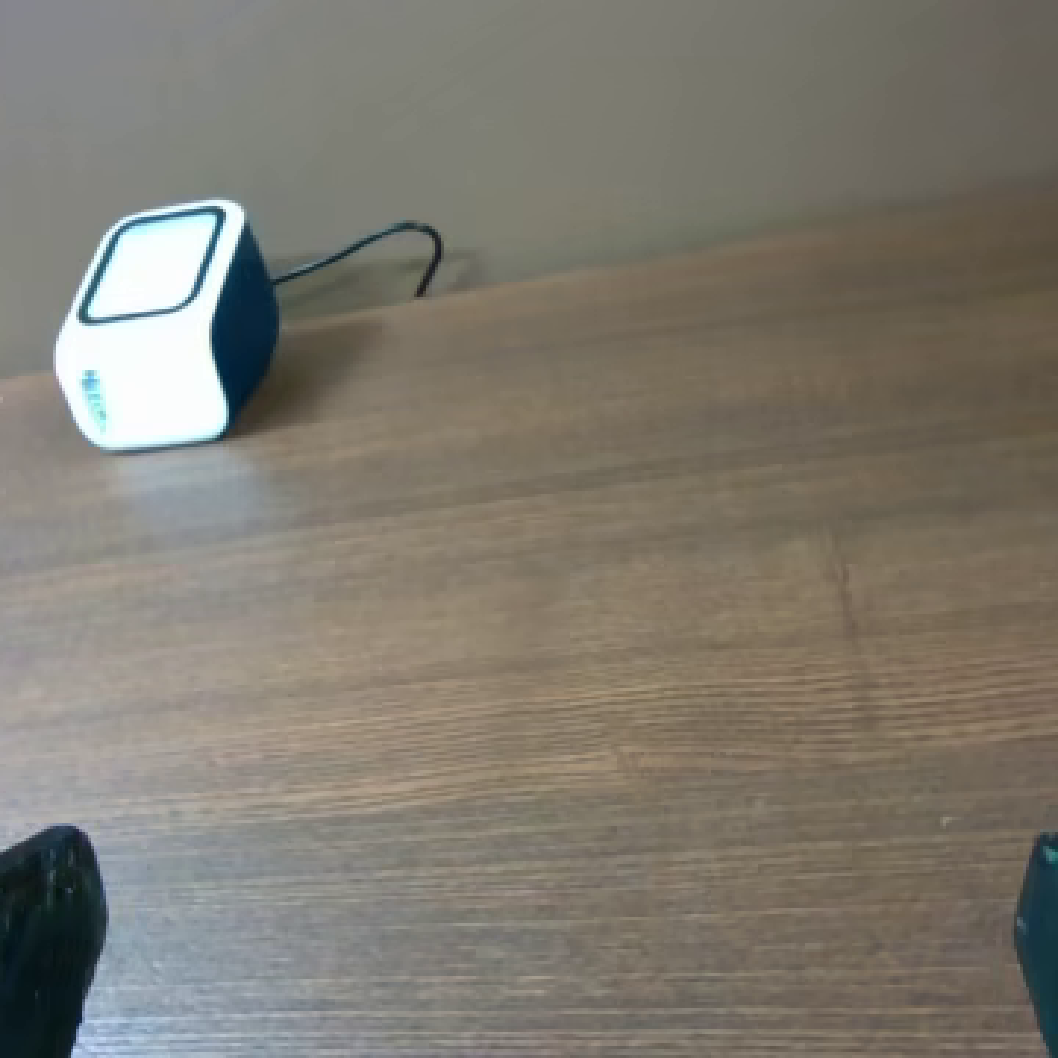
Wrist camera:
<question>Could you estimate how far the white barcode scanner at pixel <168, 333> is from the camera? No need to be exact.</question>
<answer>47 cm</answer>
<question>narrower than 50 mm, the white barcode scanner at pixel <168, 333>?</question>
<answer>No</answer>
